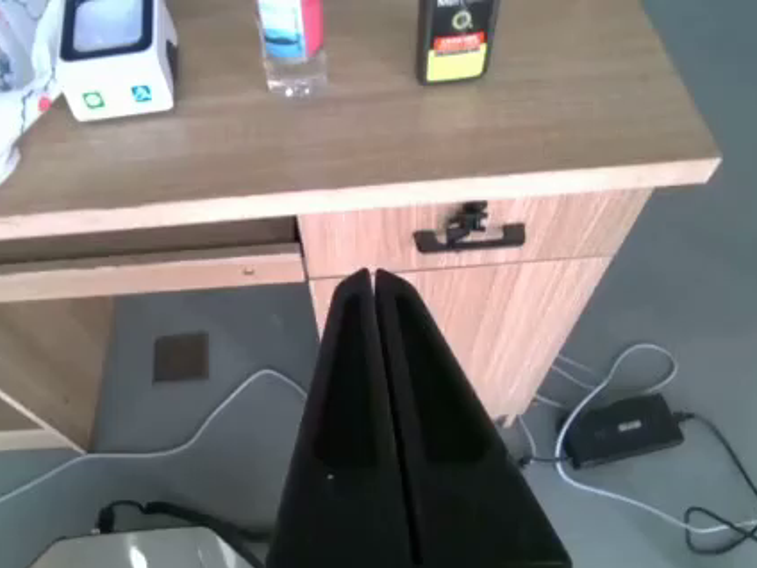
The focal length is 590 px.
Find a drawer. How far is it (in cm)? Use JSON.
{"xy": [575, 225], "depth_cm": 57.2}
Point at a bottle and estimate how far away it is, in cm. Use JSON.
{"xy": [297, 36], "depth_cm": 49.5}
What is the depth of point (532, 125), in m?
0.52
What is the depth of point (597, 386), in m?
1.21
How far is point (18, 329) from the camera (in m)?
0.95
